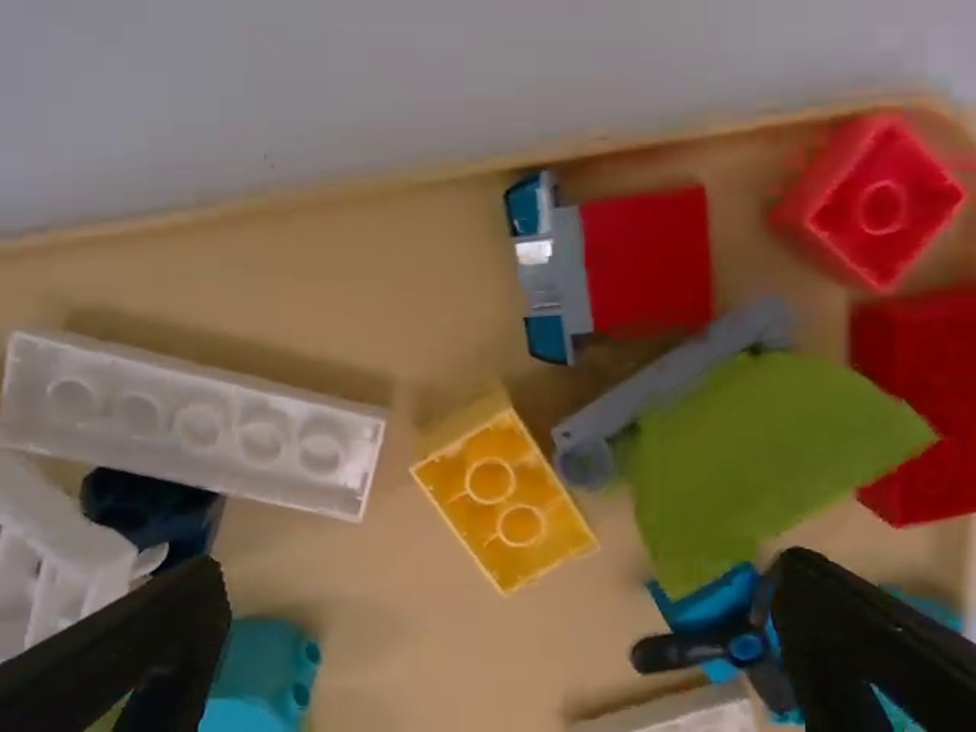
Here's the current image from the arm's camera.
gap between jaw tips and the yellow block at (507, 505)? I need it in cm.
Roughly 7.1 cm

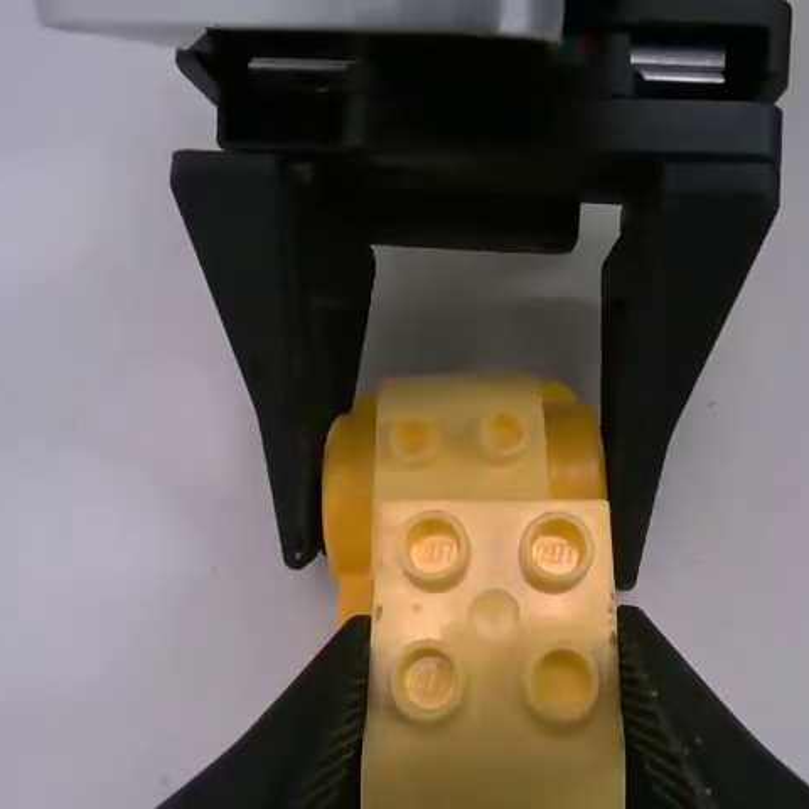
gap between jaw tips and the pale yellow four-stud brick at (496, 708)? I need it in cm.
Roughly 1.3 cm

